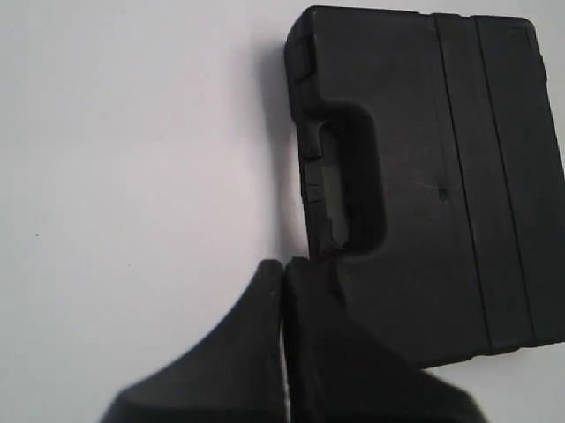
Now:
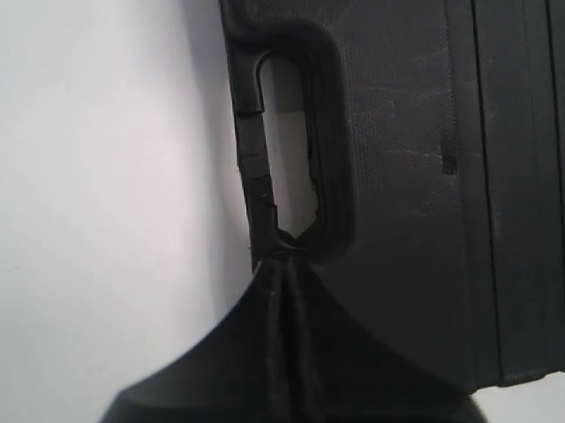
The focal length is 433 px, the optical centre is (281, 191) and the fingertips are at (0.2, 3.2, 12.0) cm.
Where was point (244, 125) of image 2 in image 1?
[308, 166]
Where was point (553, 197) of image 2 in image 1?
[508, 218]
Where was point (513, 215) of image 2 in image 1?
[485, 229]
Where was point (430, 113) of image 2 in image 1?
[429, 161]
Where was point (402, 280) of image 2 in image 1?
[417, 268]
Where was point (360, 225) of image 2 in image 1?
[389, 229]
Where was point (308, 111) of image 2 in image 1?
[343, 165]
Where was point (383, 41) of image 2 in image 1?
[399, 118]
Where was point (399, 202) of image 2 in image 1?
[413, 215]
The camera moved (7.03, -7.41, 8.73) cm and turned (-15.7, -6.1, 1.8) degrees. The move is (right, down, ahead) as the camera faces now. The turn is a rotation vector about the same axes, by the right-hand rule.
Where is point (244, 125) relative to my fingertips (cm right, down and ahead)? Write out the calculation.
In image 1: (308, 166)
Lens distortion: small
With the camera's turn undone = (308, 166) rotated by (15.7, 6.1, -1.8) degrees = (355, 39)
Shift in x = 355 - 244 = 111 px
Pixels from centre = 355 - 281 = 74 px
Depth = (focal length * move right - pixels from centre * move ahead) / shift = (433 * 7.03 - 74 * 8.73) / 111 = (3043.99 - 646.02) / 111 = 2397.97 / 111 = 21.6 cm
Right of the camera = (x - centre x) * depth / focal length = (244 - 281) * 21.6 / 433 = -1.8 cm
Down from the camera = (y - centre y) * depth / focal length = (125 - 191) * 21.6 / 433 = -3.3 cm
From the fingertips = (right, down, depth) - fingertips = (-1.8, -3.3, 21.6) - (0.2, 3.2, 12.0) = (-2.0, -6.5, 9.6) cm
Would the fingertips close on that exact spot? no
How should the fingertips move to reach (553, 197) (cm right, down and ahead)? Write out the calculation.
In image 1: (508, 218)
Lens distortion: small
With the camera's turn undone = (508, 218) rotated by (15.7, 6.1, -1.8) degrees = (576, 87)
Shift in y = 87 - 197 = -110 px
Pixels from centre = 87 - 191 = -104 px
Depth = (focal length * move down - pixels from centre * move ahead) / shift = (433 * (-7.41) - (-104) * 8.73) / (-110) = (-3208.53 - (-907.92)) / (-110) = -2300.61 / (-110) = 20.9 cm
Right of the camera = (x - centre x) * depth / focal length = (553 - 281) * 20.9 / 433 = 13.1 cm
Down from the camera = (y - centre y) * depth / focal length = (197 - 191) * 20.9 / 433 = 0.3 cm
From the fingertips = (right, down, depth) - fingertips = (13.1, 0.3, 20.9) - (0.2, 3.2, 12.0) = (12.9, -2.9, 8.9) cm
Would the fingertips close on that exact spot? no
